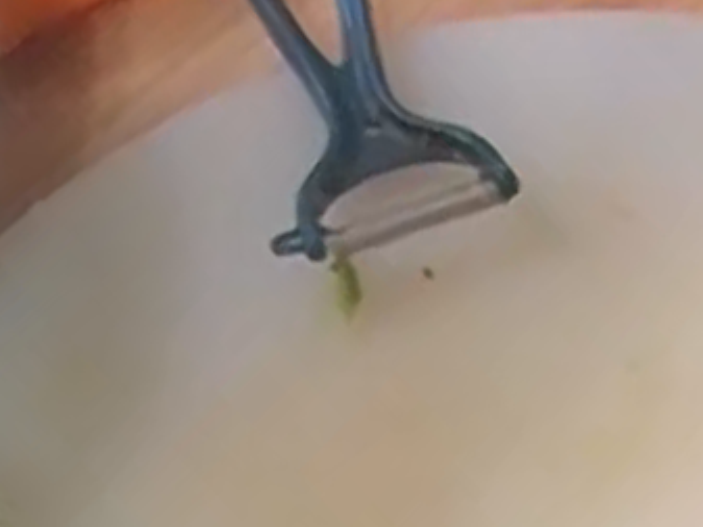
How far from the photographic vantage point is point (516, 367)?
0.371 meters

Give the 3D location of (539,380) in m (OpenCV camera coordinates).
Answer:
(0.049, 0.031, 0.367)

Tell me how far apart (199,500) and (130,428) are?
27 millimetres

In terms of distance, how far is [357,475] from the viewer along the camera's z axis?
1.181ft

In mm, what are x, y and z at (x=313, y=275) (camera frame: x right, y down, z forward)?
(-10, 4, 385)

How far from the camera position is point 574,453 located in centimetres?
35.4

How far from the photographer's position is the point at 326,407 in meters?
0.371

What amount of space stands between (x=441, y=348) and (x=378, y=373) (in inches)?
0.71

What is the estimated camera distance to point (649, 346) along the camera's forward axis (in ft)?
1.211

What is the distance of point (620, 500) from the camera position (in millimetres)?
345

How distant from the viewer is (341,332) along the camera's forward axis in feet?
1.245

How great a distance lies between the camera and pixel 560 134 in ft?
1.350

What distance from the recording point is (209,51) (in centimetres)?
49.4

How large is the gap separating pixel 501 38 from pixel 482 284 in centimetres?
10.3

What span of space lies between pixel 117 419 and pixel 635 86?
18.0 centimetres

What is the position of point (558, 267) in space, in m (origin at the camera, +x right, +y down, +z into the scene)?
(0.057, 0.001, 0.385)
